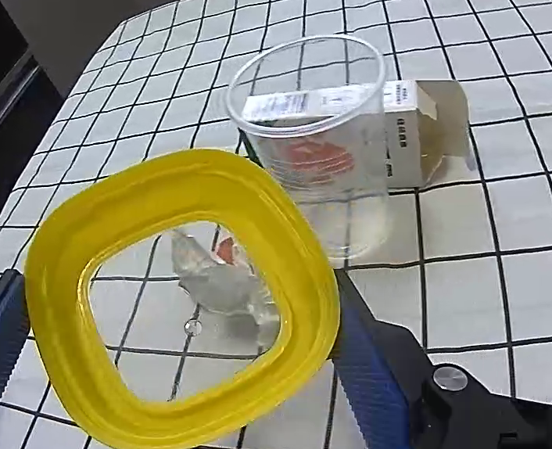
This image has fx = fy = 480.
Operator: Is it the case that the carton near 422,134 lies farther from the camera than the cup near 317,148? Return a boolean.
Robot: true
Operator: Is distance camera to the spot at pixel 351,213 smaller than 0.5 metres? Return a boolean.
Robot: true
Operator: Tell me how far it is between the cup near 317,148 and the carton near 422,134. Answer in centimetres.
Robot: 8.1 centimetres
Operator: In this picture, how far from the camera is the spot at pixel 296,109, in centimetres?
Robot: 25.2 centimetres
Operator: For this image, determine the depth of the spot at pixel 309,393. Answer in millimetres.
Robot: 205 millimetres
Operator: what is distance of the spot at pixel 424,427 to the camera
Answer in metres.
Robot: 0.074 metres
